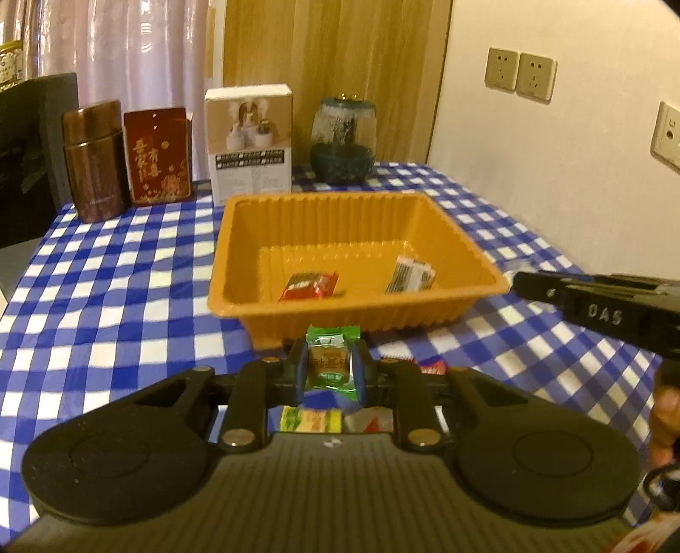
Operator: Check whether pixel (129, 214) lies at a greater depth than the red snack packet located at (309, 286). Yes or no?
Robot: Yes.
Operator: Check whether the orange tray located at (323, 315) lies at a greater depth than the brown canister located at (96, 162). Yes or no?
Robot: No.
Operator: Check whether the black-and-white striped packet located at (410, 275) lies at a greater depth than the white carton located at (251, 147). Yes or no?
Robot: No.
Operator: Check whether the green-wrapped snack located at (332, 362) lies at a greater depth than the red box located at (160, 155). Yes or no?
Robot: No.
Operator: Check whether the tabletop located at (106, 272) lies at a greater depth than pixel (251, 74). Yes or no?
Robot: No.
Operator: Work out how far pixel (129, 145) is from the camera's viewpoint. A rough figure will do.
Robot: 0.40 metres.
